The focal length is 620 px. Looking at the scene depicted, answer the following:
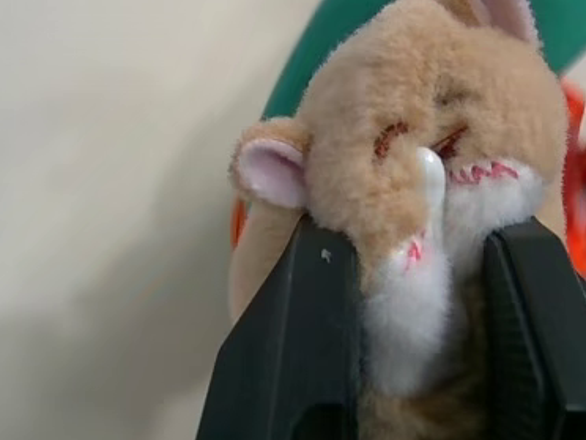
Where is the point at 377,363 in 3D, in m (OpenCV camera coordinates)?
(0.011, 0.018, 0.080)

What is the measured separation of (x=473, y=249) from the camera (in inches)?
3.18

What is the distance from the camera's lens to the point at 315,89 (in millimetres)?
93

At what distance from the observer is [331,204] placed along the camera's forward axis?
0.082 meters

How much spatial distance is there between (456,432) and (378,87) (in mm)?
46

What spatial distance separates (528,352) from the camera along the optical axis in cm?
6.4

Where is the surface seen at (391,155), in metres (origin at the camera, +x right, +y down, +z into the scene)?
(0.013, -0.009, 0.081)

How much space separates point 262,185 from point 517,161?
3.5 centimetres

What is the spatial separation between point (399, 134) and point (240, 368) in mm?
37

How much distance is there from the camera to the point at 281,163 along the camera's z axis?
8.8 cm

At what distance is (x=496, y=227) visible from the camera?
3.17 inches

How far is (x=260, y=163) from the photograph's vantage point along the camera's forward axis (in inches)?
3.44

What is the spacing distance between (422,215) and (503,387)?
0.023 metres

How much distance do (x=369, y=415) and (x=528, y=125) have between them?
0.045 m

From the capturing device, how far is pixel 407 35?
86 mm

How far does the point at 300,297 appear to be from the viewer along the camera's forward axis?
0.070 metres

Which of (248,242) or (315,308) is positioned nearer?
(315,308)

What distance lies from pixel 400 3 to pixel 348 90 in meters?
0.018

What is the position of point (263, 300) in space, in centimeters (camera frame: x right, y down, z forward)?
(-0.3, 0.9, 7.1)
